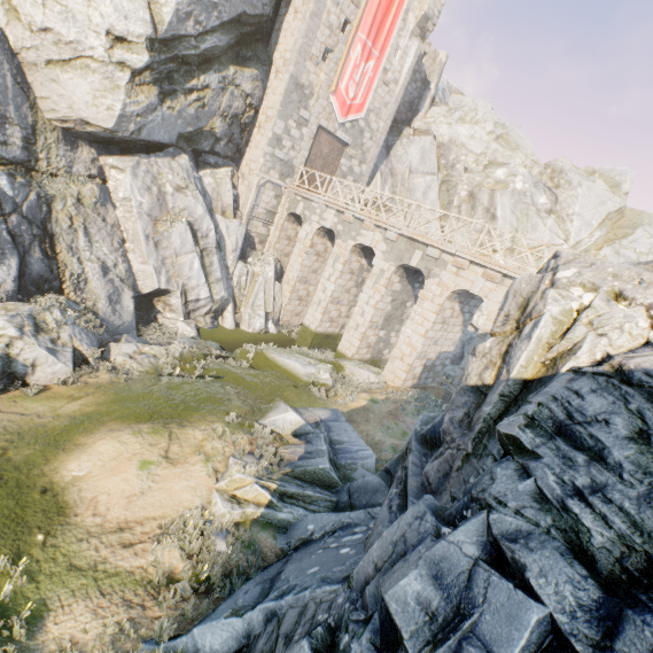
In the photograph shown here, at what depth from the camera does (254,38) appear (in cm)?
1972

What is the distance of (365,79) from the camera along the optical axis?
22.7m

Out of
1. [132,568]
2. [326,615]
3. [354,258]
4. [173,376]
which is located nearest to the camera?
[326,615]

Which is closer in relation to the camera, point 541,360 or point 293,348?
point 541,360

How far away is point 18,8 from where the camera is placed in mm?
12810

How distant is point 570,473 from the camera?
11.2 feet

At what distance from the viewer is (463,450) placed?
5.44 meters

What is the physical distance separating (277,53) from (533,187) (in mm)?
23159

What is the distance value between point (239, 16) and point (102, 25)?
22.9ft

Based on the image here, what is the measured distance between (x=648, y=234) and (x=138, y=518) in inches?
1603

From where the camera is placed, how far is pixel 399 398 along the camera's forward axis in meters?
15.1

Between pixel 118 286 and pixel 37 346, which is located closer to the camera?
pixel 37 346

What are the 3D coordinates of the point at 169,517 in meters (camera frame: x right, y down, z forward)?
(-3.30, 3.98, 7.67)

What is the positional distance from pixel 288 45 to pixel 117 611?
2436 cm

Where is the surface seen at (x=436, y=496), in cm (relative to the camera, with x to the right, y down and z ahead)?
(165, 255, 563)

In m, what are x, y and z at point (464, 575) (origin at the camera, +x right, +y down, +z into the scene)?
(1.22, 2.22, 3.36)

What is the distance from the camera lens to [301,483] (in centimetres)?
922

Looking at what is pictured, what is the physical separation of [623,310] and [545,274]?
157cm

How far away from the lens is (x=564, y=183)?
32335 mm

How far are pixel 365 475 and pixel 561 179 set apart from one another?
34.2 meters

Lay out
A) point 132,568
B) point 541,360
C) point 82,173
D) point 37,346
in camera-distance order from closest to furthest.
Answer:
1. point 541,360
2. point 132,568
3. point 37,346
4. point 82,173

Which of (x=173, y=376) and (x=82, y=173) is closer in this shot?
(x=173, y=376)

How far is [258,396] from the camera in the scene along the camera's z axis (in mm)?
13041
